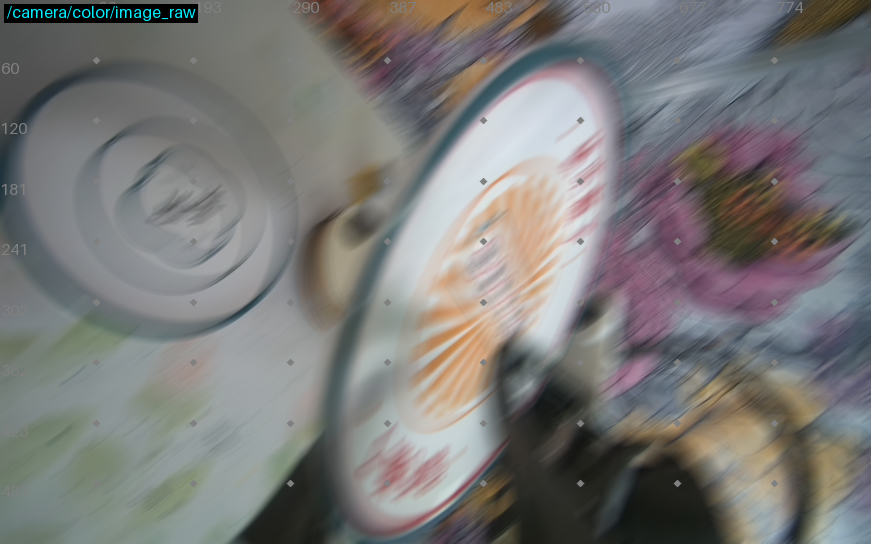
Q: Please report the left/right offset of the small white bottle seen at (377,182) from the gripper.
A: 2.6in to the left.
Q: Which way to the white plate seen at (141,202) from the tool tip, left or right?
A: Left.
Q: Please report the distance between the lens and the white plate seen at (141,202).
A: 8.6in.
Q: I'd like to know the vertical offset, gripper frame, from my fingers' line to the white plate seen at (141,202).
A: 1.0in up.
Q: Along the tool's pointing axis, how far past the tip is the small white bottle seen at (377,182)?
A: 16.0in.
